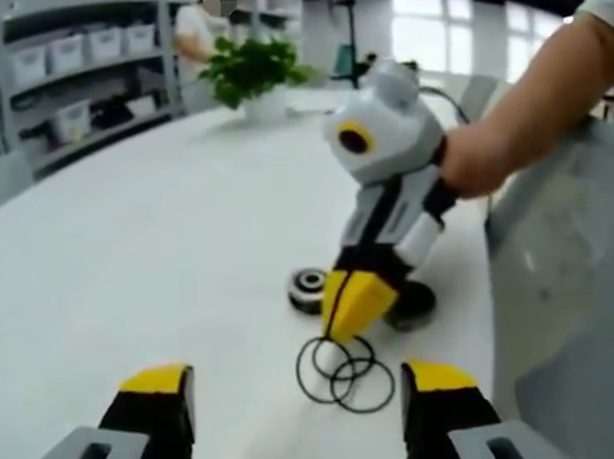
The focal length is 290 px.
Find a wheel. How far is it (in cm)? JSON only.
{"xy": [308, 281], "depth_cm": 24.0}
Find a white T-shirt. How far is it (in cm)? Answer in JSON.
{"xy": [195, 22], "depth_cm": 131.1}
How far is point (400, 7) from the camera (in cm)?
361.6
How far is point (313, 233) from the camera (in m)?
0.335
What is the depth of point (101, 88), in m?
2.042
